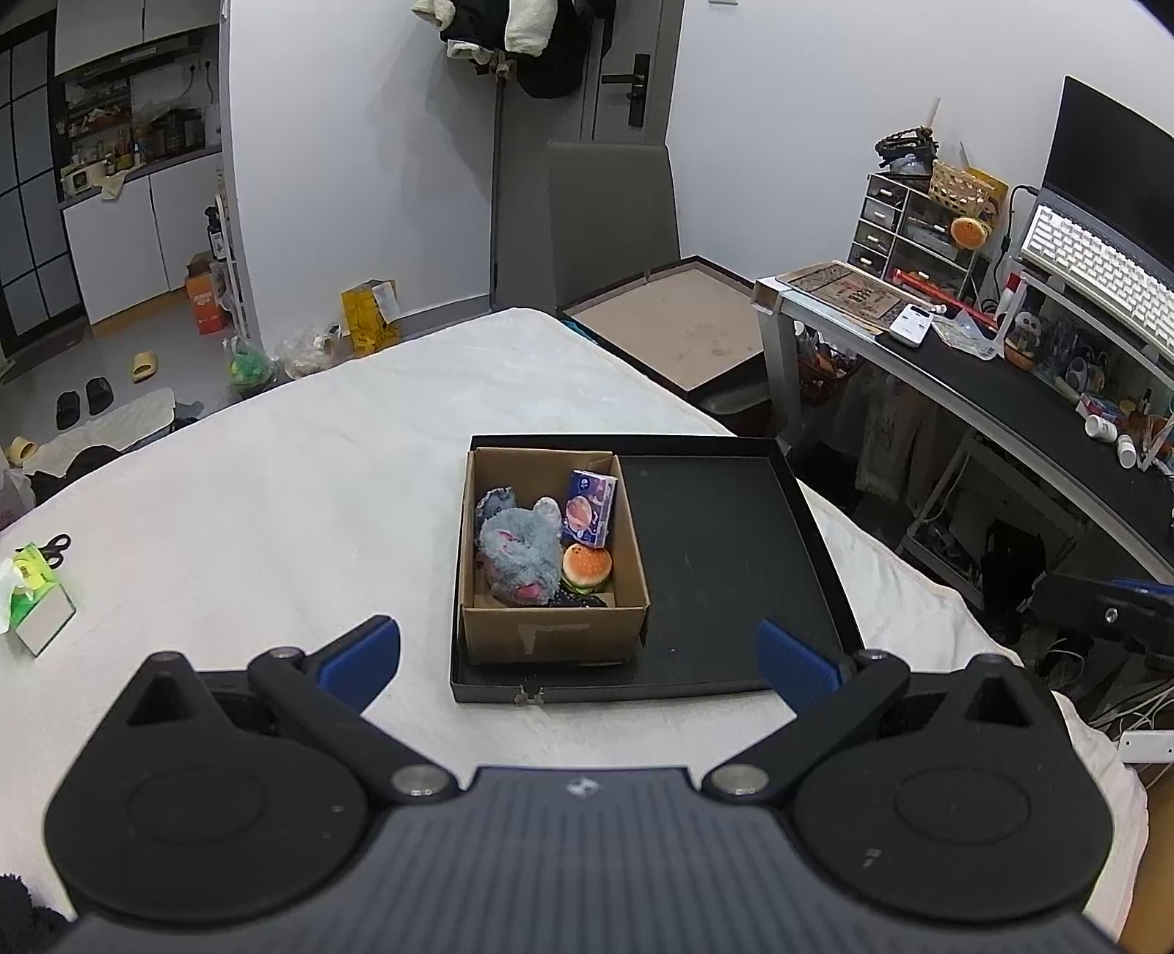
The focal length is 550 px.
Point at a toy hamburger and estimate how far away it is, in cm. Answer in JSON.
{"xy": [588, 567], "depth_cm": 53.2}
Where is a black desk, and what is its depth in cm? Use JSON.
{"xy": [1028, 397], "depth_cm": 55.1}
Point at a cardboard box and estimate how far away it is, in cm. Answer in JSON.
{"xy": [547, 635], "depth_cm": 43.9}
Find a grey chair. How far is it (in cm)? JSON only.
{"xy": [613, 213], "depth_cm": 109.2}
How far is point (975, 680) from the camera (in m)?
0.07
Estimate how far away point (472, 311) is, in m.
1.99
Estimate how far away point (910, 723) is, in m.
0.08
